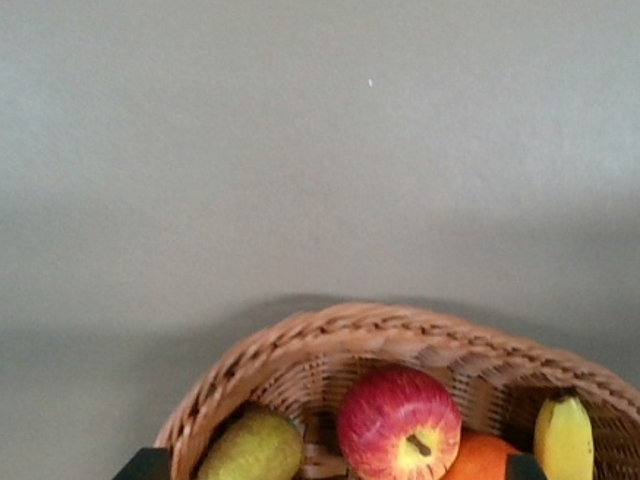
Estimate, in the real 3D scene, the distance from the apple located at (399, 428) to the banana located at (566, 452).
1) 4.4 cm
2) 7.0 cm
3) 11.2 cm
3)
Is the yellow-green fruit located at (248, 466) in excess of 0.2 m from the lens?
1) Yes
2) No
1)
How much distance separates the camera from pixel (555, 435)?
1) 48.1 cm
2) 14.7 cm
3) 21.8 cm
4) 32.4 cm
4)
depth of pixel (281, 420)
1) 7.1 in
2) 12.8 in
2)
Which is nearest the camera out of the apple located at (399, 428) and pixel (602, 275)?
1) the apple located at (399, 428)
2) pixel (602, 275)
1)
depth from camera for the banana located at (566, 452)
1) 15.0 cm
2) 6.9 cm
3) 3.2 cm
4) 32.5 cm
4)
